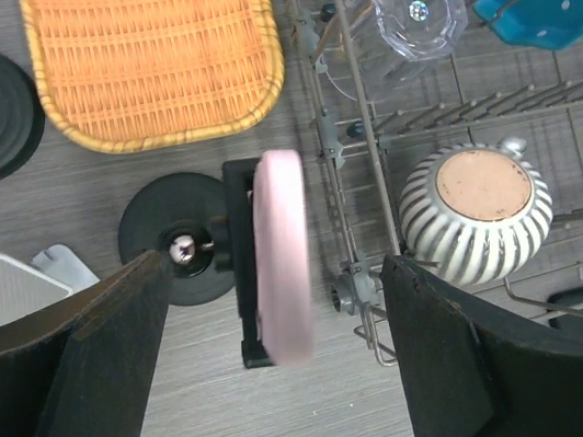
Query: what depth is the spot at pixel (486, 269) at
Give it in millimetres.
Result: Approximately 283mm.
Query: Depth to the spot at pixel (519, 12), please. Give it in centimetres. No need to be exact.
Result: About 36cm from the camera.
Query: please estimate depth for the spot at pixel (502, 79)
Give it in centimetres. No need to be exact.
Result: I'd estimate 42cm.
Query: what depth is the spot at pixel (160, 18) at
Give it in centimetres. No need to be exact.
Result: I'd say 36cm.
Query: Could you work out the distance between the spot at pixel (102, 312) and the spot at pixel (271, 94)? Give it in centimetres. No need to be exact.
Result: ~30cm
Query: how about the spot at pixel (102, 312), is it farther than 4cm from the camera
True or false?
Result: true
